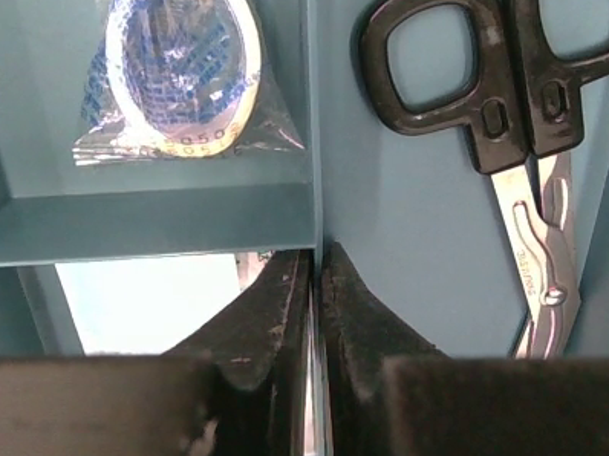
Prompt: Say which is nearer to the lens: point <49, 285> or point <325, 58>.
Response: point <325, 58>

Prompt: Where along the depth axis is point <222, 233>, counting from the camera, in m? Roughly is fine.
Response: 0.13

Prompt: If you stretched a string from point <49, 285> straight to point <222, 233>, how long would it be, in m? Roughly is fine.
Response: 0.06

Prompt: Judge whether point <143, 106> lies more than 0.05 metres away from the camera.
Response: Yep

